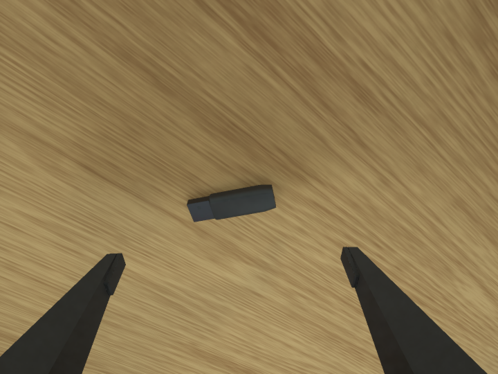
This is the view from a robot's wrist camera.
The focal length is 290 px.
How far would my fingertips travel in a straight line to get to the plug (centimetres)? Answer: Roughly 3.6 cm.
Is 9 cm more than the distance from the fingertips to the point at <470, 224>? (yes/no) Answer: No.
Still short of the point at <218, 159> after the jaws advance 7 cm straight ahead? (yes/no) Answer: No.
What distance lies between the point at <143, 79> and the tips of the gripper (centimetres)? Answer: Approximately 8.1 cm.
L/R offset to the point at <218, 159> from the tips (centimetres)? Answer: It's 0.7 cm left.
